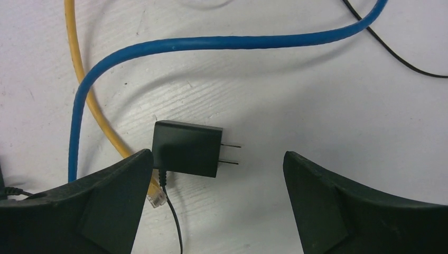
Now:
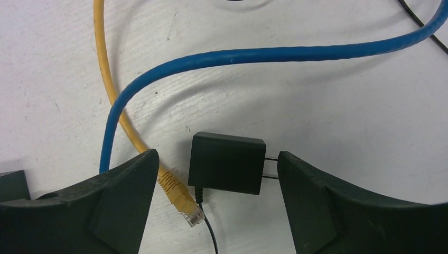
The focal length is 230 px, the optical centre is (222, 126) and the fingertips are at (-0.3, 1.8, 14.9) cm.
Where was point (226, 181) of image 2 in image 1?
[185, 164]
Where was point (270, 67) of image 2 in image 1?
[231, 61]
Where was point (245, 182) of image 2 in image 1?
[204, 166]
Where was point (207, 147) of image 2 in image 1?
[168, 132]
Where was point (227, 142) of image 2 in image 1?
[187, 128]
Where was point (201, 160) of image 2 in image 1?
[162, 144]
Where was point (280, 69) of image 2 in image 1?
[239, 63]
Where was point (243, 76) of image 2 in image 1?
[206, 70]
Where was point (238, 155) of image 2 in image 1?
[196, 140]
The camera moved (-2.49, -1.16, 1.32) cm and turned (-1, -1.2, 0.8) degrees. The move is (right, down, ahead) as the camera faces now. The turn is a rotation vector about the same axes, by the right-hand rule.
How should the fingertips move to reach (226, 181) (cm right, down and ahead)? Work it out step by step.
Same point in image 1: (185, 164)
Lens distortion: small
Without the rotation = (185, 164) rotated by (1, 1.2, -0.8) degrees = (191, 160)
Parallax in x = 191 - 226 = -35 px
Pixels from centre = 191 - 222 = -31 px
Depth = (focal length · move right - pixels from centre · move ahead) / parallax = (230 · (-2.49) - (-31) · 1.32) / (-35) = (-572.7 - (-40.92)) / (-35) = -531.78 / (-35) = 15.2 cm
Right of the camera = (x - centre x) · depth / focal length = (226 - 222) · 15.2 / 230 = 0.3 cm
Down from the camera = (y - centre y) · depth / focal length = (181 - 126) · 15.2 / 230 = 3.6 cm
Offset = (right, down, depth) - fingertips = (0.3, 3.6, 15.2) - (-0.3, 1.8, 14.9) = (0.6, 1.8, 0.3) cm
Is that point where the fingertips would close? maybe
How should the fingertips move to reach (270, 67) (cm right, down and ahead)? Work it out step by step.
Same point in image 1: (231, 61)
Lens distortion: small
Without the rotation = (231, 61) rotated by (1, 1.2, -0.8) degrees = (235, 56)
Parallax in x = 235 - 270 = -35 px
Pixels from centre = 235 - 222 = 13 px
Depth = (focal length · move right - pixels from centre · move ahead) / parallax = (230 · (-2.49) - 13 · 1.32) / (-35) = (-572.7 - 17.16) / (-35) = -589.86 / (-35) = 16.9 cm
Right of the camera = (x - centre x) · depth / focal length = (270 - 222) · 16.9 / 230 = 3.5 cm
Down from the camera = (y - centre y) · depth / focal length = (67 - 126) · 16.9 / 230 = -4.3 cm
Offset = (right, down, depth) - fingertips = (3.5, -4.3, 16.9) - (-0.3, 1.8, 14.9) = (3.8, -6.1, 2.0) cm
Is that point where the fingertips would close? no
